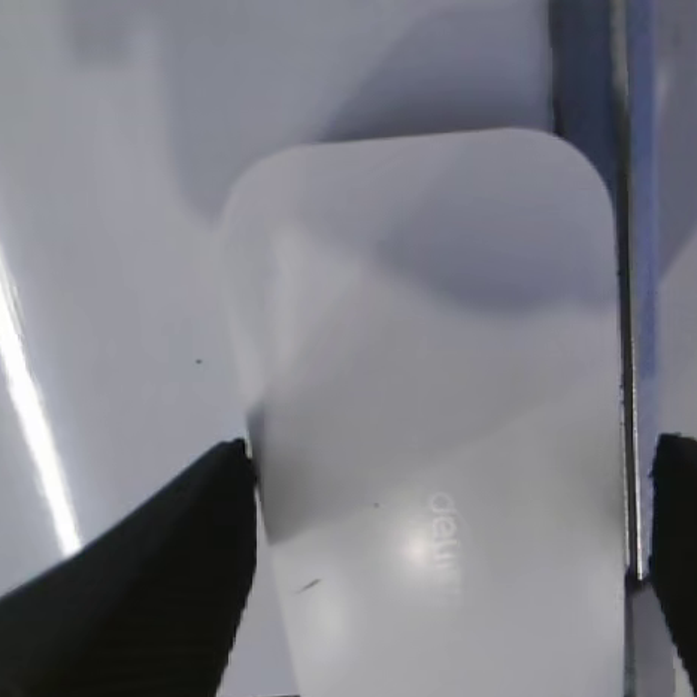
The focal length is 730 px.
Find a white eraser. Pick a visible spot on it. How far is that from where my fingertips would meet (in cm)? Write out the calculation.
Where the fingertips would meet: pixel (451, 484), depth ≈ 12.1 cm
White eraser: pixel (433, 403), depth ≈ 12.3 cm
Forward = object depth − fingertip depth = 12.3 − 12.1 = 0.2 cm
Right of the fingertips ≈ -0.3 cm
Down from the fingertips ≈ -1.3 cm
Total distance = √(forward² + right² + down²) = √(0.2² + (-0.3)² + (-1.3)²) = 1.3 cm
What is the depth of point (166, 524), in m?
0.090
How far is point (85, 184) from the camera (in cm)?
14.1
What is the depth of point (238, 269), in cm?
11.9
